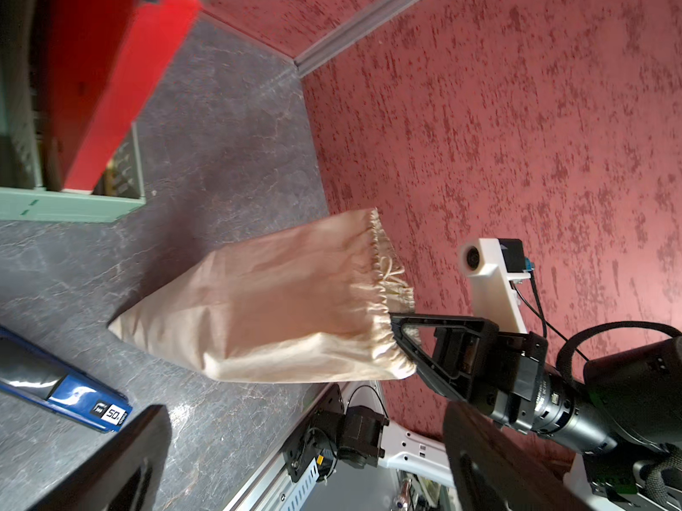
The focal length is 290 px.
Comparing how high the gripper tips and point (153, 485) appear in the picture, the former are higher.
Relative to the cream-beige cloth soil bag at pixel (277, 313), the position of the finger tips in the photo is lower.
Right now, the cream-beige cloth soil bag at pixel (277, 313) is 18 cm from the gripper tips.
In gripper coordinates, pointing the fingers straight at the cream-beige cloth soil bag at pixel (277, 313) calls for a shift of 3 cm left and 8 cm down.
